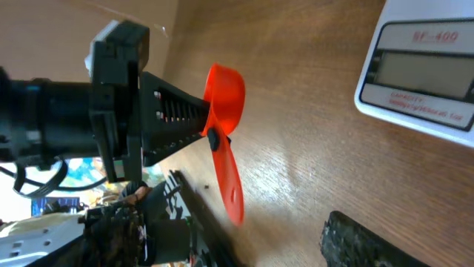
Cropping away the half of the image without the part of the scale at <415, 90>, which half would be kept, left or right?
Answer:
right
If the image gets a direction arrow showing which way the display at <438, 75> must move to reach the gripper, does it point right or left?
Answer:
left
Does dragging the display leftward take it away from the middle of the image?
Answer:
no
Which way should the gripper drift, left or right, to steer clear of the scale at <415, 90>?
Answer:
left
